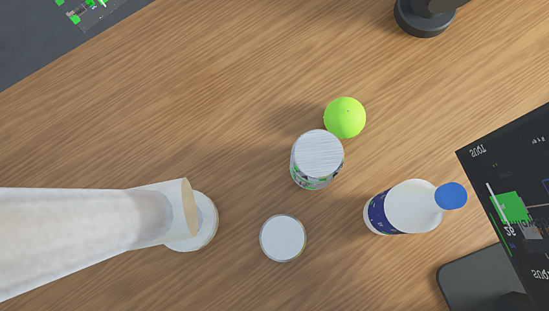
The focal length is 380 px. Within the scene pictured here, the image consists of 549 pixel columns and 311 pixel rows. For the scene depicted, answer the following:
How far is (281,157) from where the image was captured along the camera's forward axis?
2.437 ft

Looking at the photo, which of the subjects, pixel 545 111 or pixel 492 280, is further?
pixel 492 280

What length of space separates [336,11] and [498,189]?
48.6 centimetres

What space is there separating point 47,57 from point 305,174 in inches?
55.89

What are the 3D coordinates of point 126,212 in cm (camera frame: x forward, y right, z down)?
(34.0, -13.3, 5.1)

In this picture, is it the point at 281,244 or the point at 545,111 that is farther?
the point at 281,244

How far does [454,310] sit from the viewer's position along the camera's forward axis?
2.180 feet

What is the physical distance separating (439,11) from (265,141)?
0.412m

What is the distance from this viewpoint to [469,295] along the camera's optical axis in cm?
66.9

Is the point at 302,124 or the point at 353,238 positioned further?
the point at 302,124

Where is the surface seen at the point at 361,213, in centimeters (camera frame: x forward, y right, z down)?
(71.5, 16.5, 11.0)

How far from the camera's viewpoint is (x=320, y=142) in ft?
2.026

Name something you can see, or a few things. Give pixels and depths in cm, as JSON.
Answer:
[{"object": "jar", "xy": [316, 159], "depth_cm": 61.1}, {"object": "bottle", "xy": [412, 207], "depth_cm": 49.4}, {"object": "can", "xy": [282, 238], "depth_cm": 67.4}]

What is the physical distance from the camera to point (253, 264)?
2.291 feet

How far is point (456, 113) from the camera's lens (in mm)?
756

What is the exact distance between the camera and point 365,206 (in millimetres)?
708

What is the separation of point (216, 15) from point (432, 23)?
0.449 metres

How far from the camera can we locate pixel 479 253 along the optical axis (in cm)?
68.5
